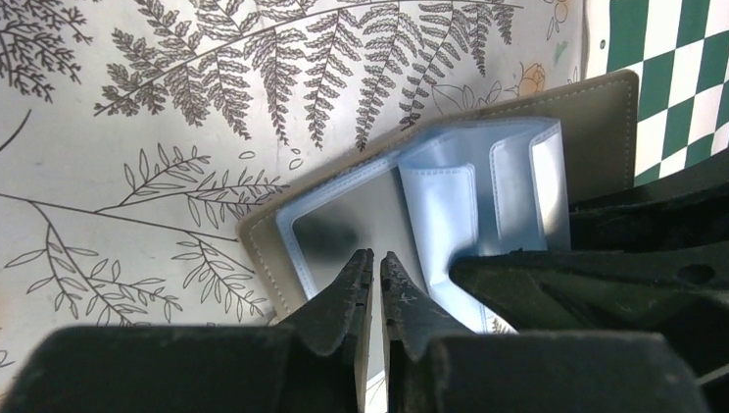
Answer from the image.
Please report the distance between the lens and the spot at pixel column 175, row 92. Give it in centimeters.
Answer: Approx. 12.0 centimeters.
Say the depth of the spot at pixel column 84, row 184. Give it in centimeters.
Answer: Approx. 11.5 centimeters.
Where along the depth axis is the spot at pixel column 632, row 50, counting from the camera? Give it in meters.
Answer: Approx. 0.227 meters.
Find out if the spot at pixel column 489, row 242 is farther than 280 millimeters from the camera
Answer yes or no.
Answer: No.
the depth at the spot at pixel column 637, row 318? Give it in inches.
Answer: Approx. 5.2 inches.
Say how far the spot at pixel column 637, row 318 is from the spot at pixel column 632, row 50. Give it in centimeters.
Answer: Approx. 16.8 centimeters.
